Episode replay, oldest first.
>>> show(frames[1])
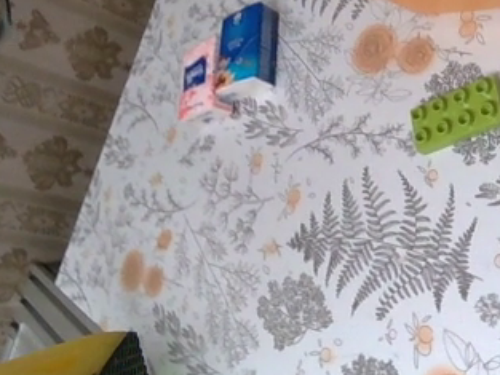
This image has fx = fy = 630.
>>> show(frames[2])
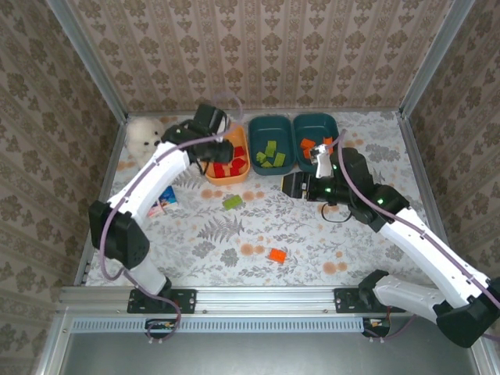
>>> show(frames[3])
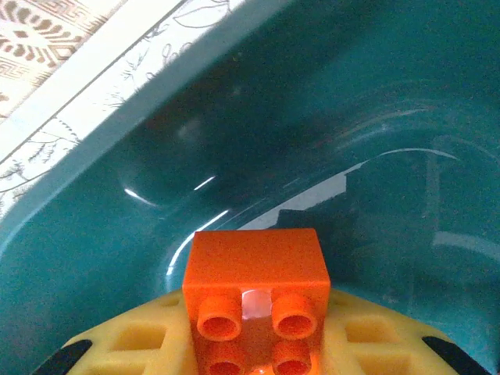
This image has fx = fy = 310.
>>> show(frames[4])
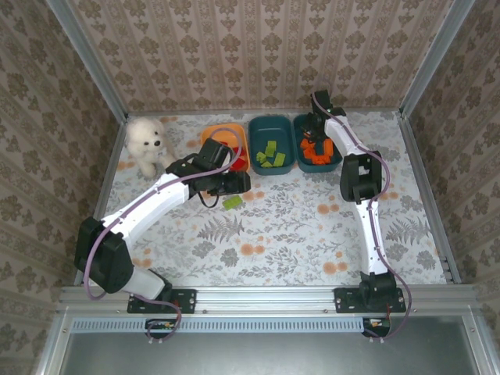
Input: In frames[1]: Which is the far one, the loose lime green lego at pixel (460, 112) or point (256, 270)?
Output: point (256, 270)
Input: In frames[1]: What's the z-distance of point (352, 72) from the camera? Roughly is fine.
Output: 47 cm
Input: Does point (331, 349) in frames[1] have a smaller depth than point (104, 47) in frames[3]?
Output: no
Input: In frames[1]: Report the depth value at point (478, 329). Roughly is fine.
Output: 36 cm
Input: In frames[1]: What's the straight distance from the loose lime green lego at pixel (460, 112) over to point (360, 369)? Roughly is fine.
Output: 18 cm
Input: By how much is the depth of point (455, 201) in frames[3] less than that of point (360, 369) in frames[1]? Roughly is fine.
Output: 32 cm
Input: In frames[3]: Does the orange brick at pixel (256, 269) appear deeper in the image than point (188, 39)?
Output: no
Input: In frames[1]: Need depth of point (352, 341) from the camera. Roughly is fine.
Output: 42 cm
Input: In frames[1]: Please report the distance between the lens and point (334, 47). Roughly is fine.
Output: 49 cm
